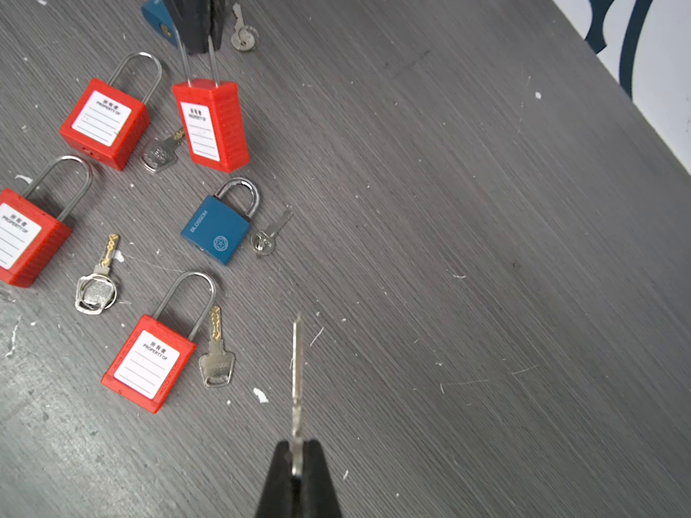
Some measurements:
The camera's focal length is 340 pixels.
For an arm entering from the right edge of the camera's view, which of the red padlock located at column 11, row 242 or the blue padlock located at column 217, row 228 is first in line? the blue padlock
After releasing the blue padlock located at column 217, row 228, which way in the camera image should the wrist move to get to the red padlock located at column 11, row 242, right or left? left
